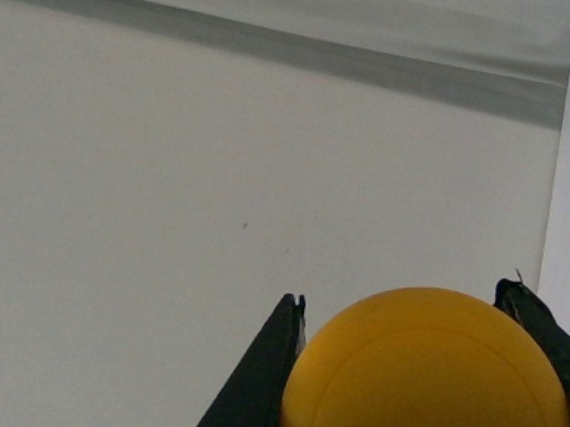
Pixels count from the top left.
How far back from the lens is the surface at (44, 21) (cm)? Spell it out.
ninety centimetres
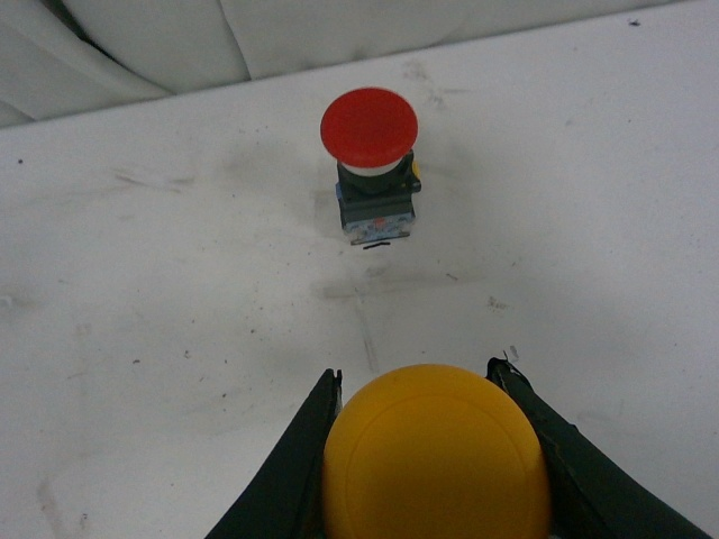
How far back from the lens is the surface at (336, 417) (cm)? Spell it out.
nine centimetres
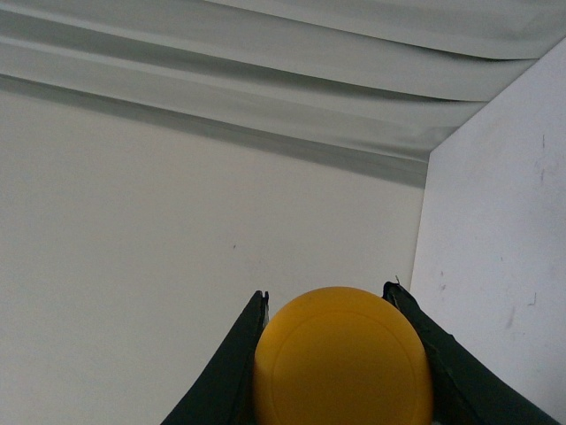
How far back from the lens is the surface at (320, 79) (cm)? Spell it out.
sixty-one centimetres
